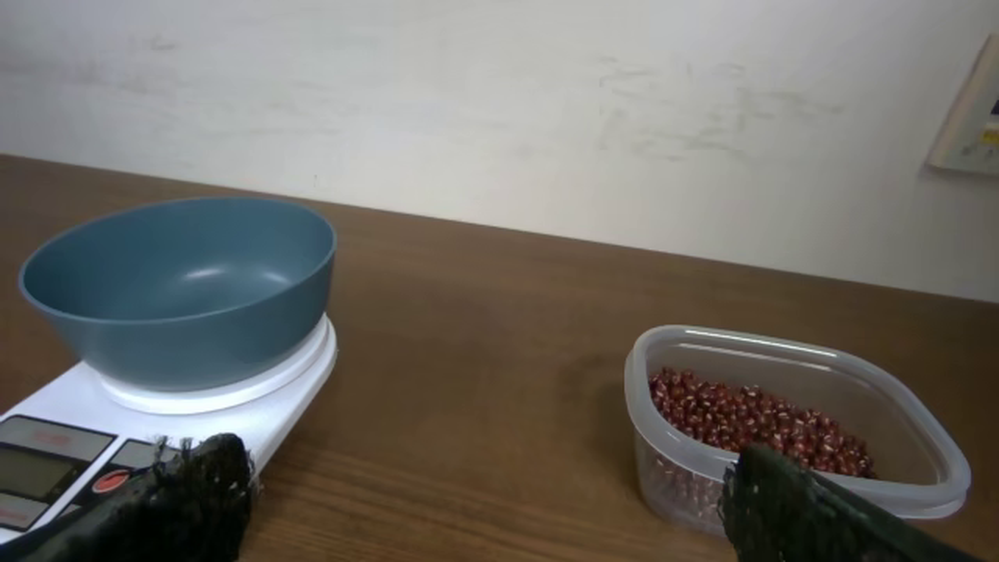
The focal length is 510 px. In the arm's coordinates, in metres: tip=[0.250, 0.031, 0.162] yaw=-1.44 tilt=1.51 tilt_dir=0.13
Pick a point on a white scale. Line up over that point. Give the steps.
White scale: at (81, 431)
Where the gripper would land: below the picture
Gap right in the picture ≈ -0.223 m
Gap up in the picture ≈ 0.138 m
Picture right, in the arm's axes = (cos(yaw), sin(yaw)) = (cos(-1.44), sin(-1.44)) = (0.130, -0.991)
Picture up, in the arm's axes = (-sin(yaw), cos(yaw)) = (0.991, 0.130)
Move = gap right × picture right + gap up × picture up = -0.223 × (0.130, -0.991) + 0.138 × (0.991, 0.130) = (0.108, 0.239) m
New position = tip + move = (0.250, 0.031) + (0.108, 0.239) = (0.358, 0.270) m
Length of the move = √(0.108² + 0.239²) = 0.262 m
Lined up already (within 0.02 m)? 0.262 ≥ 0.02, so no
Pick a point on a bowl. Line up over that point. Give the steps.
Bowl: at (178, 288)
Where the gripper would land: below the picture
Gap right in the picture ≈ -0.227 m
Gap up in the picture ≈ 0.254 m
Picture right, in the arm's axes = (cos(yaw), sin(yaw)) = (cos(-1.44), sin(-1.44)) = (0.130, -0.991)
Picture up, in the arm's axes = (-sin(yaw), cos(yaw)) = (0.991, 0.130)
Move = gap right × picture right + gap up × picture up = -0.227 × (0.130, -0.991) + 0.254 × (0.991, 0.130) = (0.222, 0.258) m
New position = tip + move = (0.250, 0.031) + (0.222, 0.258) = (0.472, 0.289) m
Length of the move = √(0.222² + 0.258²) = 0.340 m
Lined up already (within 0.02 m)? 0.340 ≥ 0.02, so no
